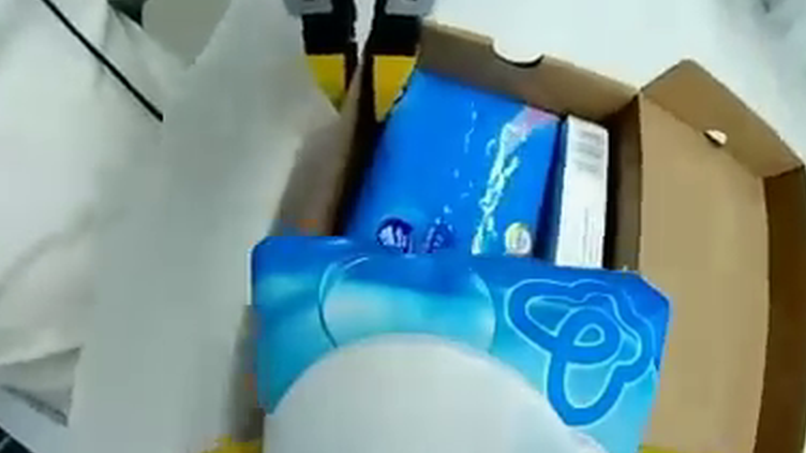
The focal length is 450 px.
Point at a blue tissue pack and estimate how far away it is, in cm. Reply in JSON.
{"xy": [457, 177], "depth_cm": 22.8}
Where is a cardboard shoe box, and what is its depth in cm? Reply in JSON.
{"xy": [710, 213], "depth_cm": 23.8}
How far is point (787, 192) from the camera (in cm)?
26.2
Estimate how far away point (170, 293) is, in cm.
24.1
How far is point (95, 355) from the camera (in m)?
0.218
